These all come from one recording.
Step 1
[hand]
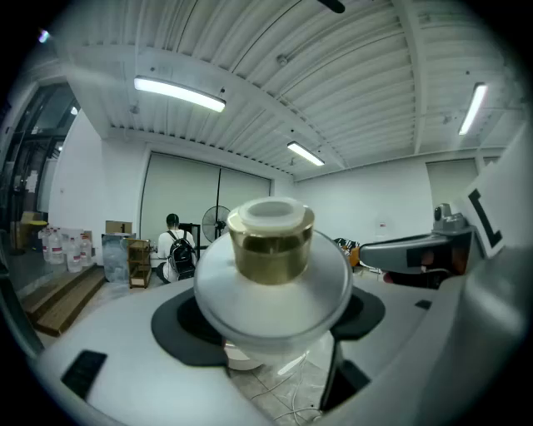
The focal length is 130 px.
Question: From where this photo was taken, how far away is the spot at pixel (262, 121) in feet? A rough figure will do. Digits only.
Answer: 6

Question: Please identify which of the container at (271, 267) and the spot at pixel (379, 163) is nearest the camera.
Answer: container at (271, 267)

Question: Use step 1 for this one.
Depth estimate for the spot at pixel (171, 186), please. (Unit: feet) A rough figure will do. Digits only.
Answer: 7

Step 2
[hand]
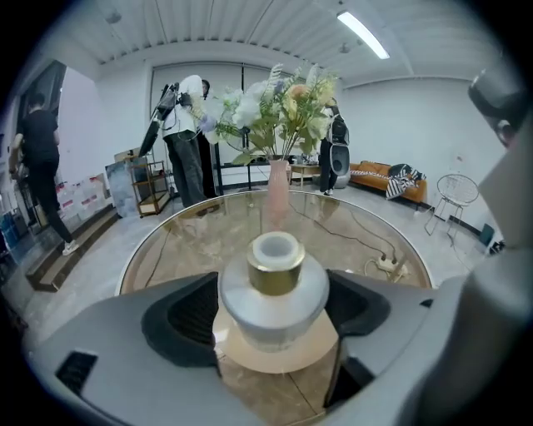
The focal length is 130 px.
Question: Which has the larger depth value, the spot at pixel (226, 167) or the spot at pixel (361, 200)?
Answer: spot at pixel (226, 167)

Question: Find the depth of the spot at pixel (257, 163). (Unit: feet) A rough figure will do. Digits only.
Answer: 8

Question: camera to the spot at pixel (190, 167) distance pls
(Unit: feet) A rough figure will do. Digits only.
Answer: 3

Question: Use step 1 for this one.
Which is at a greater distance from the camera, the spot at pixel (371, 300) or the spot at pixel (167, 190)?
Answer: spot at pixel (167, 190)

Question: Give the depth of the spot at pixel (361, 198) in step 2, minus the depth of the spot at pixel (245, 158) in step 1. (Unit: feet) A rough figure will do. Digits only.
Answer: -4

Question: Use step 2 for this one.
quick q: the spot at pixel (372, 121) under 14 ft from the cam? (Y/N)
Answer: Y

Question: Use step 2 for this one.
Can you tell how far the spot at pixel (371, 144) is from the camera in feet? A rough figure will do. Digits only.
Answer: 7

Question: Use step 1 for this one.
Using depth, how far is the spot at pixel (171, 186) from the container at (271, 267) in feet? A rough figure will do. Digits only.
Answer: 10

